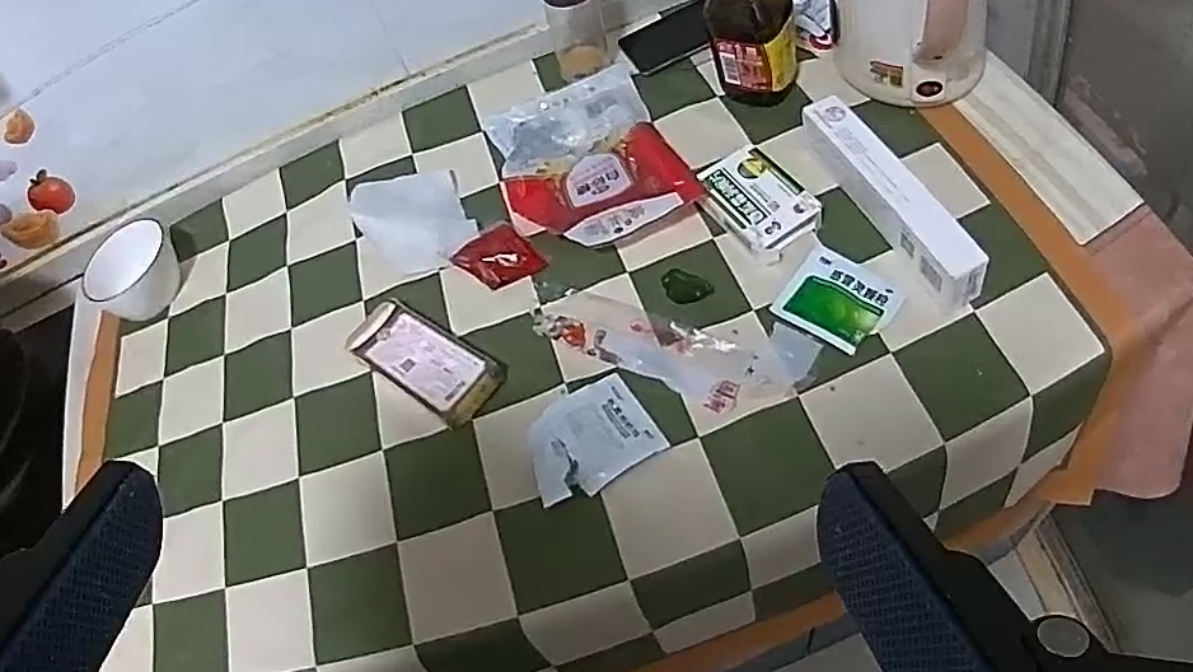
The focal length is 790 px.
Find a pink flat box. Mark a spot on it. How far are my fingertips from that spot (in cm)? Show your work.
Where the fingertips would meet: pixel (490, 455), depth ~ 12.9 cm
Pink flat box: pixel (429, 360), depth ~ 59.5 cm
Ahead = object depth - fingertip depth = 59.5 - 12.9 = 46.6 cm
Right of the fingertips ~ -4.3 cm
Down from the fingertips ~ 5.6 cm
Distance = sqrt(ahead**2 + right**2 + down**2) = sqrt(46.6**2 + (-4.3)**2 + 5.6**2) = 47.1 cm
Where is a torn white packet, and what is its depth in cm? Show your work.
Location: (597, 434)
Edge pixels: (534, 472), (641, 405)
Apparent size = sqrt((641 - 534)**2 + (472 - 405)**2) = 126 px
Real size ~ 8.6 cm
Distance = focal length * real size / apparent size = 790 * 8.6 / 126 = 53.9 cm
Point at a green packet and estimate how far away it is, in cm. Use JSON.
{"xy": [837, 304], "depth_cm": 51.4}
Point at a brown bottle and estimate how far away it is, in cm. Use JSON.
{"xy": [742, 1], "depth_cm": 60.0}
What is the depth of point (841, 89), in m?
0.640
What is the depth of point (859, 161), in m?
0.542
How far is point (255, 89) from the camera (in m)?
0.764
